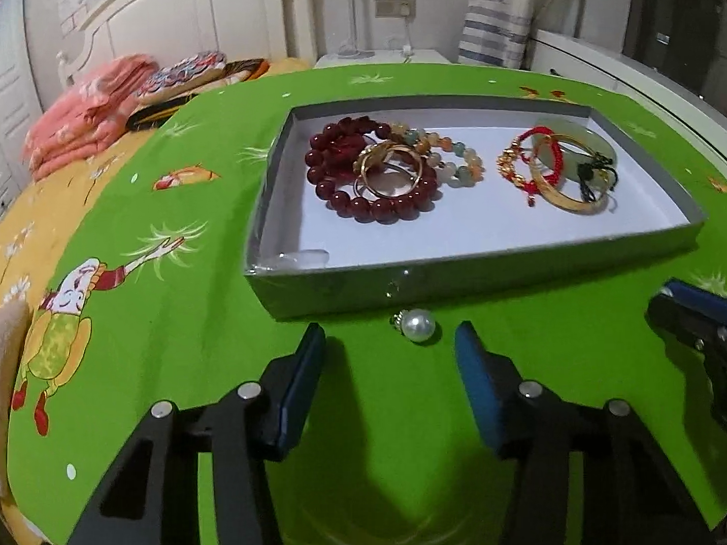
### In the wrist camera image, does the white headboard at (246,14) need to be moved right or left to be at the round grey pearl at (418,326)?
right

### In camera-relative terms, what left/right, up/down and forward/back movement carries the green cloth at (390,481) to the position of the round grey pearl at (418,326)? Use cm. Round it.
right 1cm; up 5cm; forward 3cm

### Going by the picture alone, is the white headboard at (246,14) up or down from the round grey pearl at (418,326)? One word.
up

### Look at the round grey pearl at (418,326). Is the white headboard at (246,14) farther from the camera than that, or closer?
farther

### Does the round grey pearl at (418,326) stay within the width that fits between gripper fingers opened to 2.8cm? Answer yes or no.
yes

